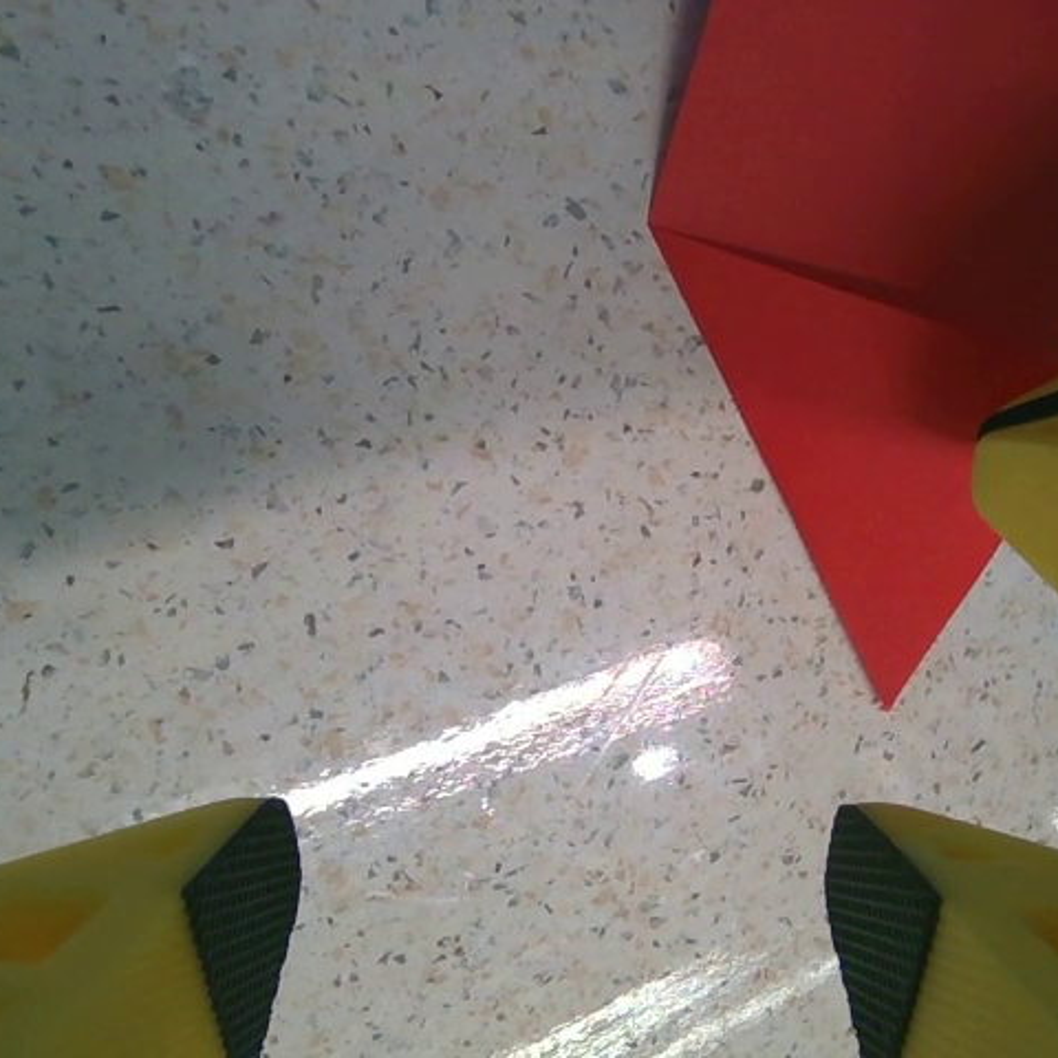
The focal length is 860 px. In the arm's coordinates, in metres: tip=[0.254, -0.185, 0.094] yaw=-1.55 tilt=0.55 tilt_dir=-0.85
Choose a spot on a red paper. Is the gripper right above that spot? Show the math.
Red paper: at (898, 192)
Where the gripper would land: (380, 652)
Gap right in the image ~ 0.111 m
Gap up in the image ~ 0.095 m
Image right, in the arm's axes = (cos(yaw), sin(yaw)) = (cos(-1.55), sin(-1.55)) = (0.021, -1.000)
Image up, in the arm's axes = (-sin(yaw), cos(yaw)) = (1.000, 0.021)
Move = gap right * image right + gap up * image up = 0.111 * (0.021, -1.000) + 0.095 * (1.000, 0.021) = (0.097, -0.109) m
Goal = tip + move = (0.254, -0.185) + (0.097, -0.109) = (0.351, -0.294) m
Length of the move = sqrt(0.097**2 + (-0.109)**2) = 0.146 m
Lined up (within 0.02 m)? 0.146 >= 0.02, so no
